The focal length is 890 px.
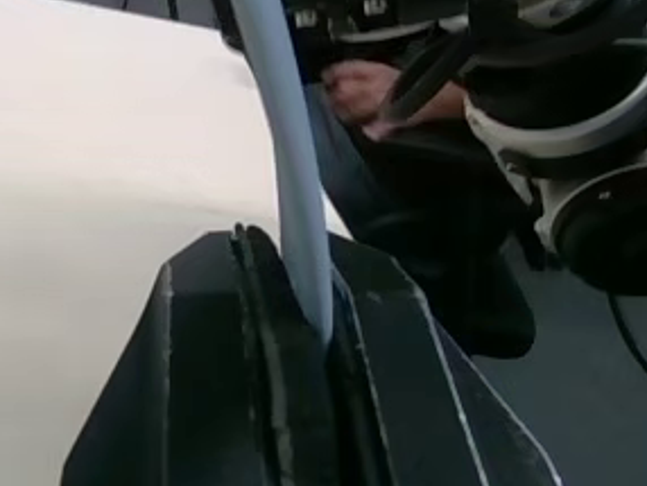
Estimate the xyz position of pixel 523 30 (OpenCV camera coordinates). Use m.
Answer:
(0.055, -0.059, 0.256)

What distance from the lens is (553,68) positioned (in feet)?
1.009

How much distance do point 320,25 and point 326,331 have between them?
0.070 m

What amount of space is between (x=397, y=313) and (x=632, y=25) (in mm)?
177

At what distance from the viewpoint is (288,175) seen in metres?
0.073

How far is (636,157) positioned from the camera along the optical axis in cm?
33.8

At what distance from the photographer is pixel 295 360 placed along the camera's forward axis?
0.226 feet

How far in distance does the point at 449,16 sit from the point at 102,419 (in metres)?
0.083

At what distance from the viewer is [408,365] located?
6.9 cm

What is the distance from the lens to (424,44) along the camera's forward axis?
22.4 cm

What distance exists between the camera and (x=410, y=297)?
0.247 feet

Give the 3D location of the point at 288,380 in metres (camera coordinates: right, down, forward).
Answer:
(-0.003, 0.010, 0.067)

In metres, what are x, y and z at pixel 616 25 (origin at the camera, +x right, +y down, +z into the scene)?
(0.071, -0.054, 0.228)

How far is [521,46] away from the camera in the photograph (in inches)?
9.99

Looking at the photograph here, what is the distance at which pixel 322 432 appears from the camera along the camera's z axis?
0.065 meters
